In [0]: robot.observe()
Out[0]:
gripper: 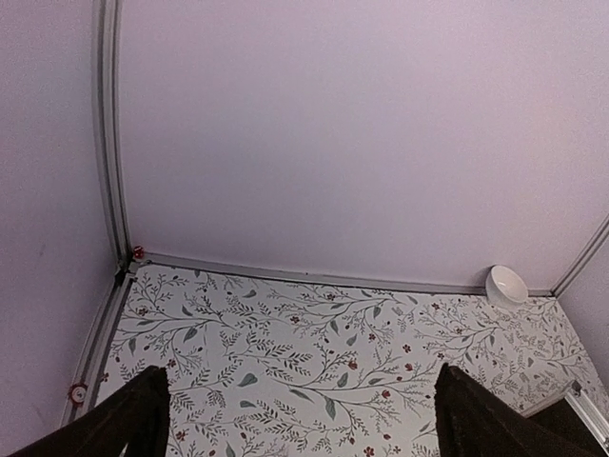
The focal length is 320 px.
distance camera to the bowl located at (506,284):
27.3 in.
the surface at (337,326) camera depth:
21.9 in.
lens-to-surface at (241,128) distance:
18.2 in.
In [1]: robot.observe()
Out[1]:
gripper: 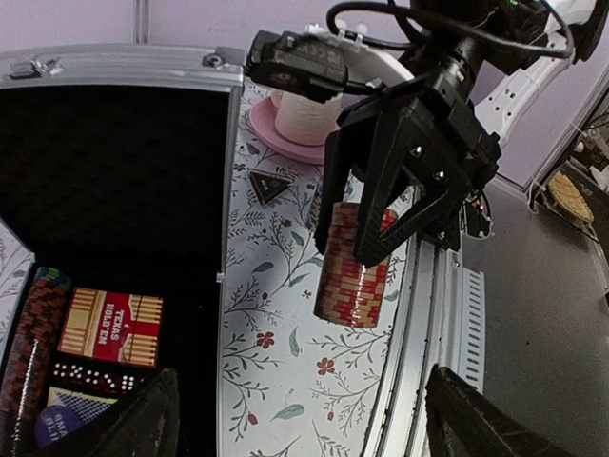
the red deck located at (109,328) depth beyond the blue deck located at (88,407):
1.9 in.
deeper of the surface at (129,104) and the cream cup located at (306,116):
The cream cup located at (306,116).
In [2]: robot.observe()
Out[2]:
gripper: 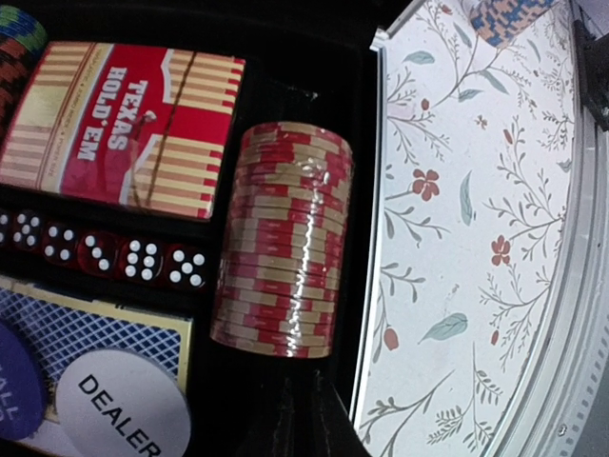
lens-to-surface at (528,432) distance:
5.9 in.
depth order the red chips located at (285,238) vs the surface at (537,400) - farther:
The surface at (537,400).
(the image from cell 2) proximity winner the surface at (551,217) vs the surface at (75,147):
The surface at (75,147).
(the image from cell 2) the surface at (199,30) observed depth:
4.2 in.
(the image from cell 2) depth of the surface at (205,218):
4.0 in.
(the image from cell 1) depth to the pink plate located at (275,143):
19.2 in.
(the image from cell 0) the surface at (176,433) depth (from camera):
13.7 in.
